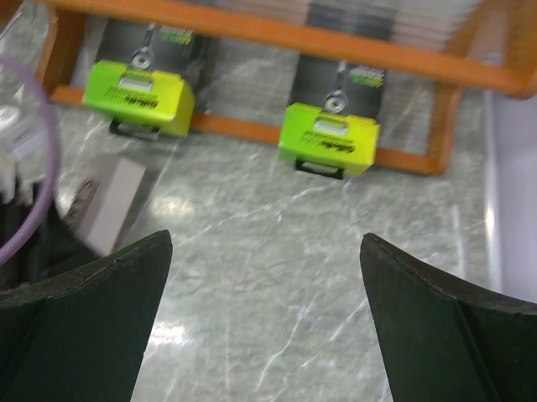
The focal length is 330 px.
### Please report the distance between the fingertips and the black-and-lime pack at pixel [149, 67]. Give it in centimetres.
approx. 27.9 cm

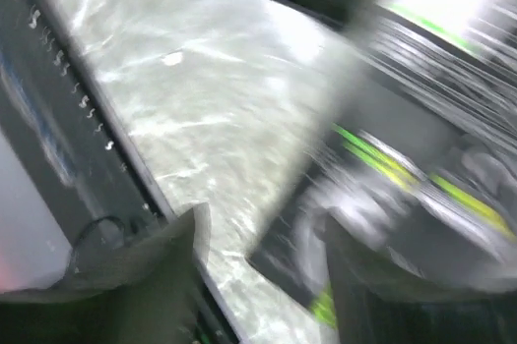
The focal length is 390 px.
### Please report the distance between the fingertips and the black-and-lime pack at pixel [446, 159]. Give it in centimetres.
approx. 8.0 cm

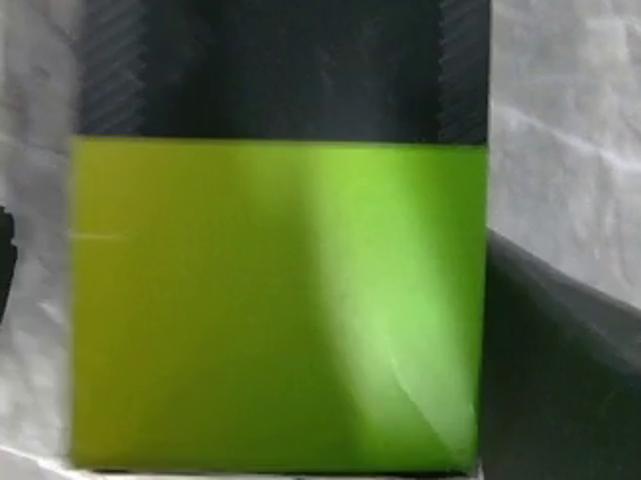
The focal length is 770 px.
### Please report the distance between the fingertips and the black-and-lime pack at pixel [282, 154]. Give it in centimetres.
approx. 5.5 cm

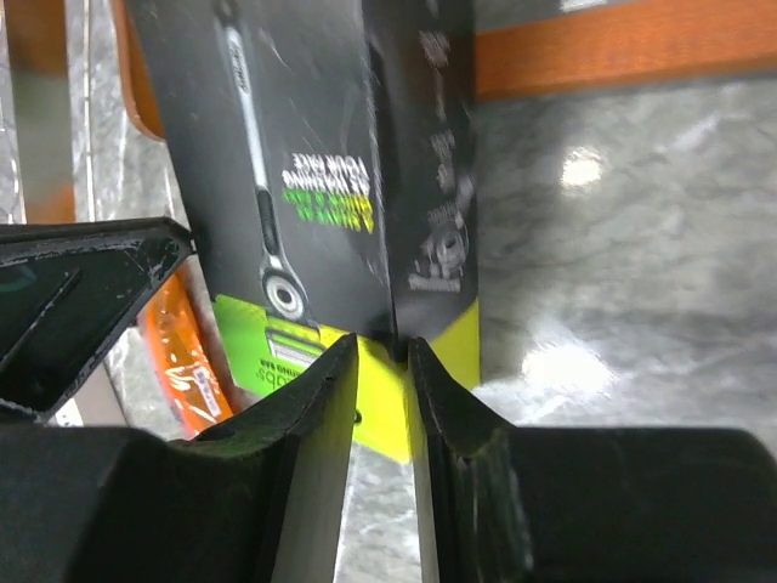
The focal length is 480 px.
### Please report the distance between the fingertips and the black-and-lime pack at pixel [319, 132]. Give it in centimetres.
approx. 6.6 cm

